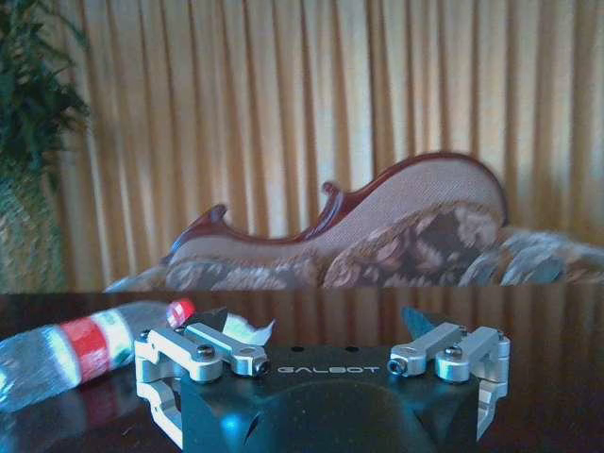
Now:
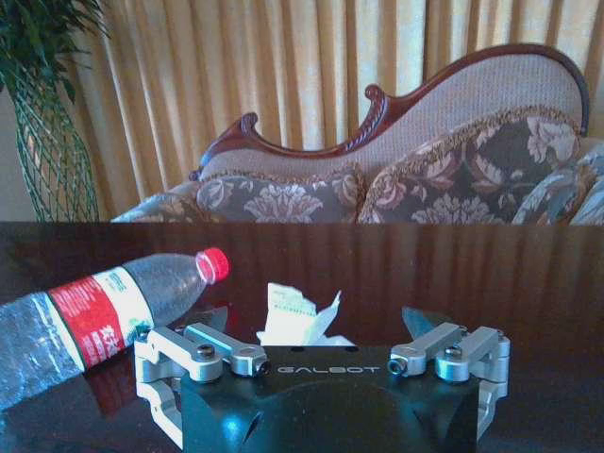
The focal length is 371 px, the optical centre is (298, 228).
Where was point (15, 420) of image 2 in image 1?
[20, 421]
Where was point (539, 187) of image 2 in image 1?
[471, 267]
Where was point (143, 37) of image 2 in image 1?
[126, 138]
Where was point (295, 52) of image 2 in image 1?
[262, 154]
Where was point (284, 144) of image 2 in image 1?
[251, 233]
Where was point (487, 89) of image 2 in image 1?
[423, 186]
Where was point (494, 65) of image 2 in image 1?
[427, 168]
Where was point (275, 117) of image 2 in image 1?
[243, 209]
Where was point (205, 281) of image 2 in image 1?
[177, 324]
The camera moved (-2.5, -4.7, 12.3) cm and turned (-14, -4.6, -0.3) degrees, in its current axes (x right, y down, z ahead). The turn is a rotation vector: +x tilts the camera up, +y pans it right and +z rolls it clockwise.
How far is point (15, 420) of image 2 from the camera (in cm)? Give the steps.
Match in image 1: (20, 421)
Lens distortion: small
With the camera's turn undone = (20, 421) rotated by (14, 4.6, 0.3) degrees = (84, 309)
Shift in y = 309 - 420 = -111 px
Pixels from centre = 309 - 228 = 81 px
Depth = (focal length * move down - pixels from centre * move ahead) / shift = (371 * (-4.7) - 81 * 12.3) / (-111) = (-1743.7 - 996.3) / (-111) = -2740 / (-111) = 24.7 cm
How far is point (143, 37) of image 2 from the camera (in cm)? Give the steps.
Match in image 1: (126, 138)
Lens distortion: small
With the camera's turn undone = (126, 138) rotated by (14, 4.6, 0.3) degrees = (148, 38)
Shift in x = 148 - 143 = 5 px, too small to triangulate
Estimated depth: about 219.1 cm
